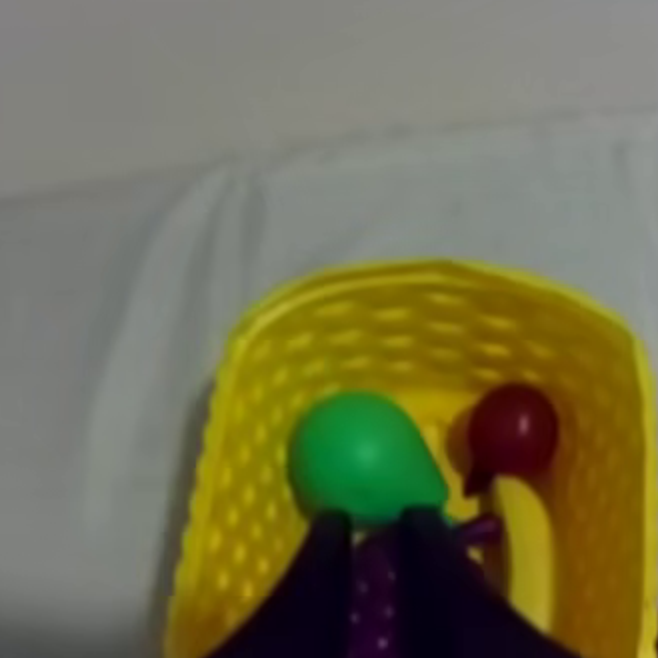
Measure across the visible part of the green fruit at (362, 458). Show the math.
Physical span ≈ 7.0 cm
Opposite edges: (290, 481), (422, 440)
Span in the image = √((422 − 290)² + (481 − 440)²) = 138 px
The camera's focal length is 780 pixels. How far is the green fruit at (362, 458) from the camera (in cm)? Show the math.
Distance = focal length × physical span ÷ span in the image = 780 × 7.0 ÷ 138 = 39.6 cm
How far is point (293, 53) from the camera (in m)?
0.484
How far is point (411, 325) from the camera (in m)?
0.400
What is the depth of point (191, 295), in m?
0.511
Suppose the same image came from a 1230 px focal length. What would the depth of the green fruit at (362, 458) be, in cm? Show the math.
Distance = focal length × physical span ÷ span in the image = 1230 × 7.0 ÷ 138 = 62.4 cm
